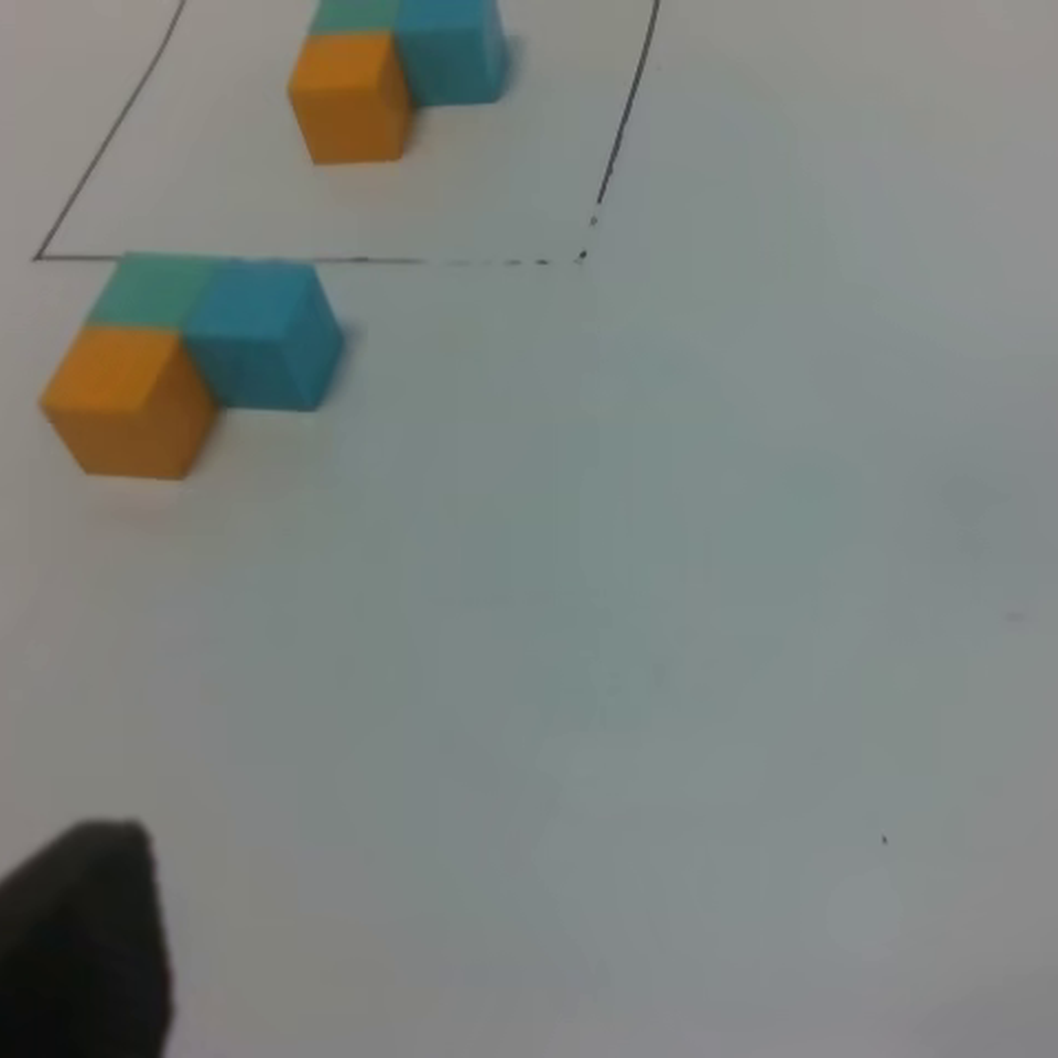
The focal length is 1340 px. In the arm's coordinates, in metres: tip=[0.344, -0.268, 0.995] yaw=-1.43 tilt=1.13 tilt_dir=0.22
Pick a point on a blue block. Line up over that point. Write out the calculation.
Blue block: pixel (263, 340)
Going straight down, the gripper lands: below the picture
Gap right in the picture ≈ -0.129 m
Gap up in the picture ≈ 0.290 m
Picture right, in the arm's axes = (cos(yaw), sin(yaw)) = (cos(-1.43), sin(-1.43)) = (0.140, -0.990)
Picture up, in the arm's axes = (-sin(yaw), cos(yaw)) = (0.990, 0.140)
Move = gap right × picture right + gap up × picture up = -0.129 × (0.140, -0.990) + 0.290 × (0.990, 0.140) = (0.269, 0.168) m
Target = tip + move = (0.344, -0.268) + (0.269, 0.168) = (0.613, -0.100) m
Distance to move = √(0.269² + 0.168²) = 0.317 m
Lined up to begin with (within 0.02 m)? 0.317 ≥ 0.02, so no
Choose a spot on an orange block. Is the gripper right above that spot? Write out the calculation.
Orange block: pixel (126, 402)
Going straight down, the gripper lands: below the picture
Gap right in the picture ≈ -0.170 m
Gap up in the picture ≈ 0.267 m
Picture right, in the arm's axes = (cos(yaw), sin(yaw)) = (cos(-1.43), sin(-1.43)) = (0.140, -0.990)
Picture up, in the arm's axes = (-sin(yaw), cos(yaw)) = (0.990, 0.140)
Move = gap right × picture right + gap up × picture up = -0.170 × (0.140, -0.990) + 0.267 × (0.990, 0.140) = (0.241, 0.206) m
Target = tip + move = (0.344, -0.268) + (0.241, 0.206) = (0.585, -0.062) m
Distance to move = √(0.241² + 0.206²) = 0.317 m
Lined up (within 0.02 m)? 0.317 ≥ 0.02, so no
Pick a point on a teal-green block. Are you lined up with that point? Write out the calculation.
Teal-green block: pixel (155, 287)
Going straight down, the gripper lands: below the picture
Gap right in the picture ≈ -0.169 m
Gap up in the picture ≈ 0.319 m
Picture right, in the arm's axes = (cos(yaw), sin(yaw)) = (cos(-1.43), sin(-1.43)) = (0.140, -0.990)
Picture up, in the arm's axes = (-sin(yaw), cos(yaw)) = (0.990, 0.140)
Move = gap right × picture right + gap up × picture up = -0.169 × (0.140, -0.990) + 0.319 × (0.990, 0.140) = (0.292, 0.212) m
Target = tip + move = (0.344, -0.268) + (0.292, 0.212) = (0.636, -0.056) m
Distance to move = √(0.292² + 0.212²) = 0.361 m
Lined up (within 0.02 m)? 0.361 ≥ 0.02, so no
